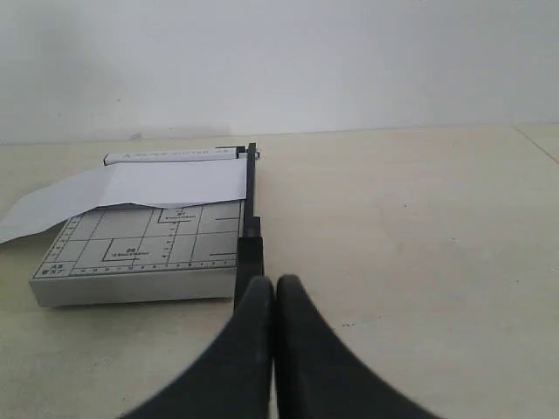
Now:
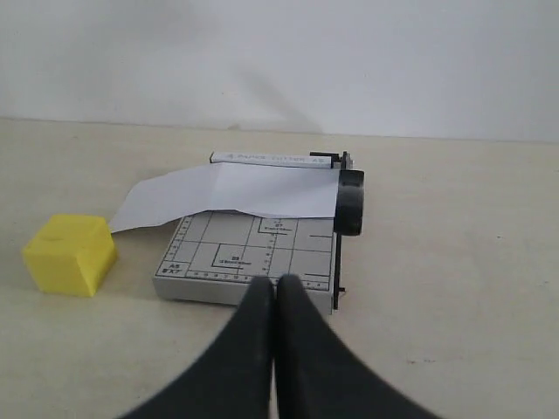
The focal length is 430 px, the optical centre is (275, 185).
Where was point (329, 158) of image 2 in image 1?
[234, 149]
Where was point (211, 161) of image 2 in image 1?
[105, 163]
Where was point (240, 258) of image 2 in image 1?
[136, 250]
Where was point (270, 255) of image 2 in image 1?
[171, 242]
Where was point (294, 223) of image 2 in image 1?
[198, 210]
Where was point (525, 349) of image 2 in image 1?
[440, 300]
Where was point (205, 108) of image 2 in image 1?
[102, 118]
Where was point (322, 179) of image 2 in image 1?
[228, 167]
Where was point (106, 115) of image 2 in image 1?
out of view
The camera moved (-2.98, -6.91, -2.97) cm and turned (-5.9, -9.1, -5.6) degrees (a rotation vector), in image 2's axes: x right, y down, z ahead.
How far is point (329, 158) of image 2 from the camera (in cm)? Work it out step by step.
Match in image 1: (234, 149)
Lens distortion: small
Without the rotation = (234, 149) rotated by (5.9, 9.1, 5.6) degrees = (308, 103)
Parallax in y = 103 − 158 = -55 px
Pixels from centre = 103 − 185 = -82 px
Depth = (focal length × move down − pixels from centre × move ahead) ÷ parallax = (430 × (-6.91) − (-82) × (-2.97)) ÷ (-55) = (-2971.3 − 243.54) ÷ (-55) = -3214.84 ÷ (-55) = 58.5 cm
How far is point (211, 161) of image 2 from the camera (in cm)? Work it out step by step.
Match in image 1: (105, 163)
Lens distortion: small
Without the rotation = (105, 163) rotated by (5.9, 9.1, 5.6) degrees = (183, 108)
Parallax in y = 108 − 161 = -53 px
Pixels from centre = 108 − 185 = -77 px
Depth = (focal length × move down − pixels from centre × move ahead) ÷ parallax = (430 × (-6.91) − (-77) × (-2.97)) ÷ (-53) = (-2971.3 − 228.69) ÷ (-53) = -3199.99 ÷ (-53) = 60.4 cm
